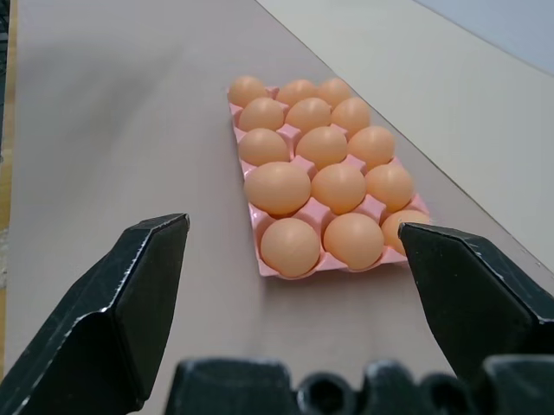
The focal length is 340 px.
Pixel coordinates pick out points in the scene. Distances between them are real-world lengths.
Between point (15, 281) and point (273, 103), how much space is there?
0.247 meters

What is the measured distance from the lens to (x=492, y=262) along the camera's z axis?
67mm

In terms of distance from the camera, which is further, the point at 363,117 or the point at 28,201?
the point at 363,117

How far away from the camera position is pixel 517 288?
0.062 metres

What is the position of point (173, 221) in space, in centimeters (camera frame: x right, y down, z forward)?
(-2.6, 0.4, 8.9)

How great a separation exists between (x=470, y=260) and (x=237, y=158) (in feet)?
0.905

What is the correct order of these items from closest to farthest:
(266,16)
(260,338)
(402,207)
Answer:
(260,338), (402,207), (266,16)

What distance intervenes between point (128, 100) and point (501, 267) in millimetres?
387

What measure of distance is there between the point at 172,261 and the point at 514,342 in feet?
0.242

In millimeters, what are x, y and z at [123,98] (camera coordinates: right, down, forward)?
(-162, -117, 372)

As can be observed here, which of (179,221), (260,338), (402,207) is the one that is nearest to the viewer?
(179,221)

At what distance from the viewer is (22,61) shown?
16.45 inches

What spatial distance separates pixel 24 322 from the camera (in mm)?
203

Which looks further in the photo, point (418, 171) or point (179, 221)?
point (418, 171)

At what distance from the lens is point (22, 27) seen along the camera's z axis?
0.479 m

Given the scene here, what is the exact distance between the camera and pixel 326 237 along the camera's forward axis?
235mm

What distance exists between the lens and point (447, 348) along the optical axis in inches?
3.08

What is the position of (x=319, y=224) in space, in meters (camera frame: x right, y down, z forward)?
(0.034, 0.013, 0.242)

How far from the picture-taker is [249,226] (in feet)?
0.901

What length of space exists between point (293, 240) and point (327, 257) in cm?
2.5

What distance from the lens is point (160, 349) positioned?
75 mm

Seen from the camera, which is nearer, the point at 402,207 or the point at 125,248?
the point at 125,248

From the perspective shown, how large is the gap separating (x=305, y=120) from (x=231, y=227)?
12.2cm
